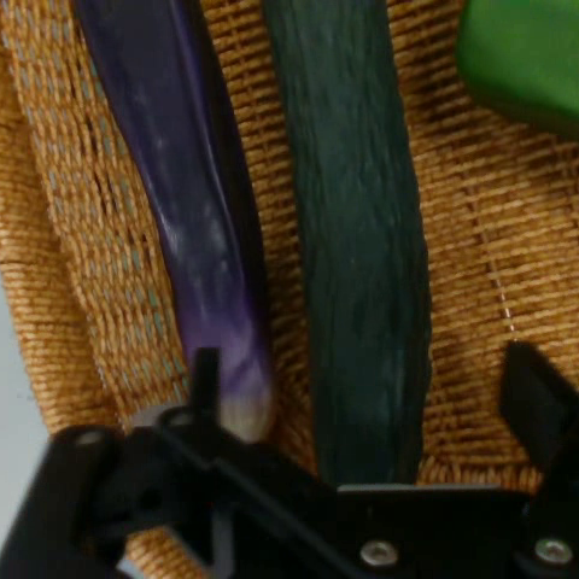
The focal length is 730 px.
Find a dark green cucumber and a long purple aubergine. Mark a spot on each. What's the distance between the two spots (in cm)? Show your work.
Dark green cucumber: pixel (361, 241), depth ≈ 19.4 cm
Long purple aubergine: pixel (191, 216), depth ≈ 24.0 cm
Gap in the image plane ≈ 5.0 cm
Depth gap = 24.0 − 19.4 = 4.6 cm
Total distance = √(gap in the image plane² + depth gap²) = √(5.0² + 4.6²) = 6.8 cm
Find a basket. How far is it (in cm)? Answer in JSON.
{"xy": [34, 241], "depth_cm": 23.3}
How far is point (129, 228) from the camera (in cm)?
26.8
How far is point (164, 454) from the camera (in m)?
0.14
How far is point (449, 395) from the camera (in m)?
0.24
